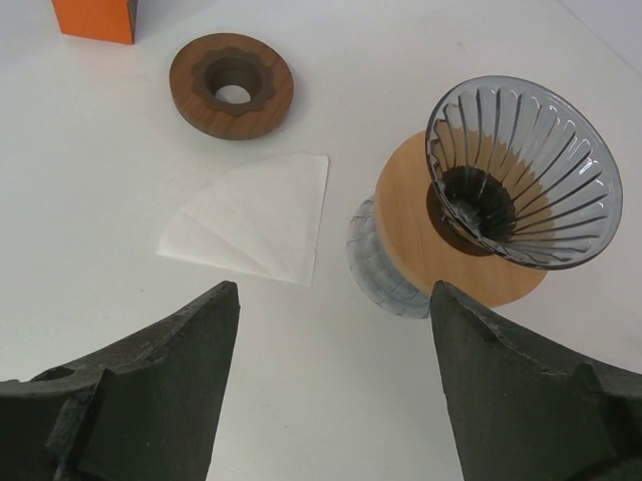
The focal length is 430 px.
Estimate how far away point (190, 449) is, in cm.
9.9
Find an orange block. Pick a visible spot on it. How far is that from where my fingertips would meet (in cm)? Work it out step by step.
Where the fingertips would meet: at (335, 289), depth ≈ 14.9 cm
Orange block: at (92, 19), depth ≈ 34.3 cm
Ahead = object depth - fingertip depth = 34.3 - 14.9 = 19.4 cm
Right of the fingertips ≈ -19.6 cm
Down from the fingertips ≈ -19.4 cm
Distance = √(ahead² + right² + down²) = √(19.4² + (-19.6)² + (-19.4)²) = 33.7 cm
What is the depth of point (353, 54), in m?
0.427
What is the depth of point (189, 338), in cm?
9.7
